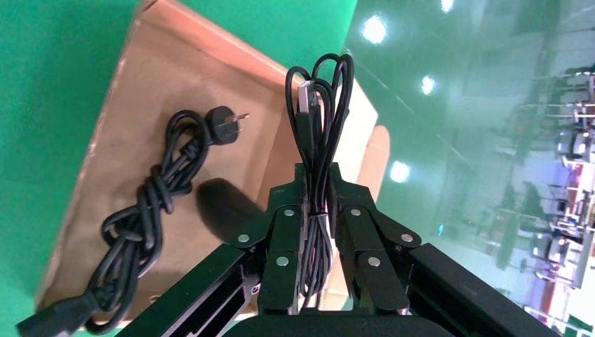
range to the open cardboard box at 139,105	25.3 centimeters
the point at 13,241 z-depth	21.3 centimeters
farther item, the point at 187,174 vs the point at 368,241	The point at 187,174
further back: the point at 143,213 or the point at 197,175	The point at 197,175
